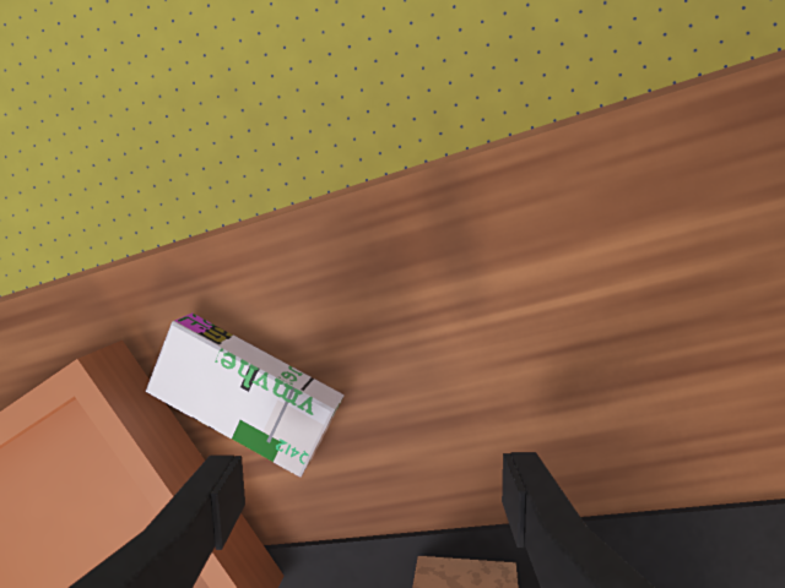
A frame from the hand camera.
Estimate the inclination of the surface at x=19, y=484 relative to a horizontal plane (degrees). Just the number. 0
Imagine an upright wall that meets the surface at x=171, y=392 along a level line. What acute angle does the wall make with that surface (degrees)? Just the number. 90
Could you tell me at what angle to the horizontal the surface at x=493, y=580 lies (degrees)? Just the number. 90
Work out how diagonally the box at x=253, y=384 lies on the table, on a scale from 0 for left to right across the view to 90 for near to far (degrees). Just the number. 26
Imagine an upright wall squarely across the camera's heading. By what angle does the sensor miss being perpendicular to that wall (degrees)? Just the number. 15
